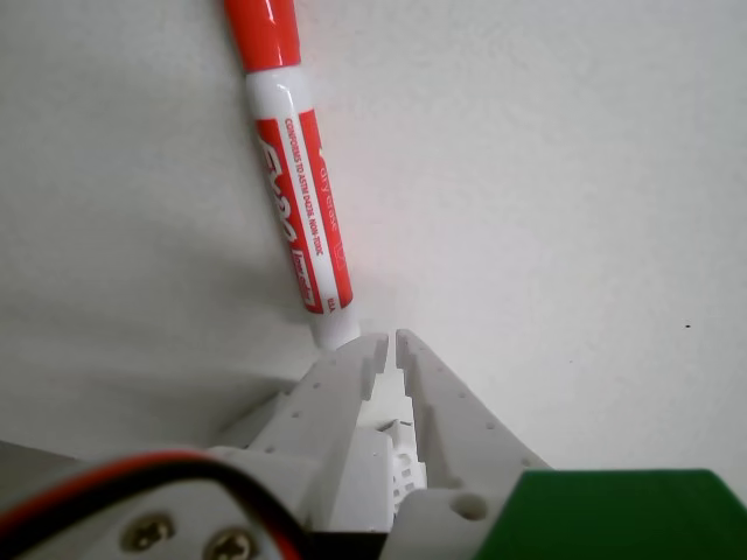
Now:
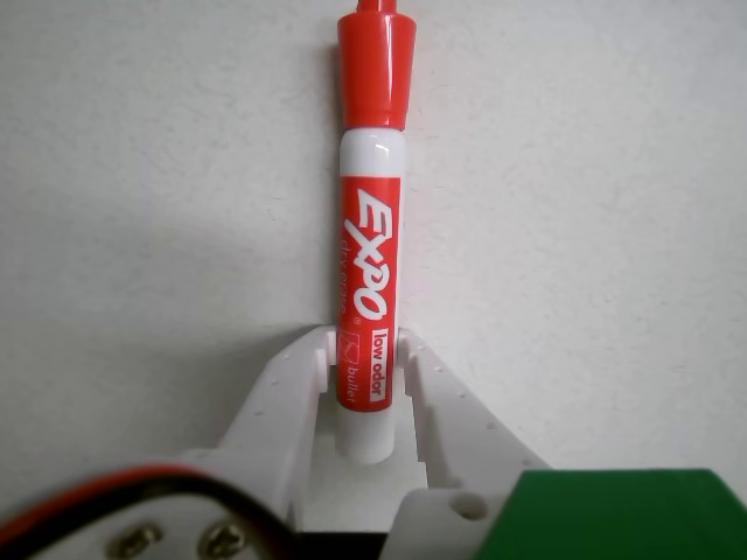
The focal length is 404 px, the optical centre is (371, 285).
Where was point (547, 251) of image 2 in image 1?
[515, 106]
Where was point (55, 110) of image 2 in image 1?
out of view
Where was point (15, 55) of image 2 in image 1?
out of view
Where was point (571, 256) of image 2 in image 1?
[537, 114]
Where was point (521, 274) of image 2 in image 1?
[485, 129]
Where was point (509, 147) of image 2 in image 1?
out of view
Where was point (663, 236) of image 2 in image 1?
[628, 102]
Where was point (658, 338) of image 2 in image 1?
[603, 206]
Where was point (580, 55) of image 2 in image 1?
out of view
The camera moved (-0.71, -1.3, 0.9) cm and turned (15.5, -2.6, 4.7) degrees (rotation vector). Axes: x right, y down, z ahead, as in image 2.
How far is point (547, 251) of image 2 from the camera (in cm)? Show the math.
Same point in image 1: (515, 106)
Lens distortion: small
Corrected for the turn = (515, 106) rotated by (-15.5, 2.6, -4.7) degrees = (514, 213)
Parallax in y = 213 - 251 = -38 px
Pixels from centre = 213 - 285 = -72 px
Depth = (focal length × move down - pixels from centre × move ahead) / parallax = (404 × (-1.3) - (-72) × 0.9) / (-38) = (-525.2 - (-64.8)) / (-38) = -460.4 / (-38) = 12.1 cm
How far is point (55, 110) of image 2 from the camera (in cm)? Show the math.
Same point in image 1: out of view, so can't triangulate
Depth ≈ 11.5 cm
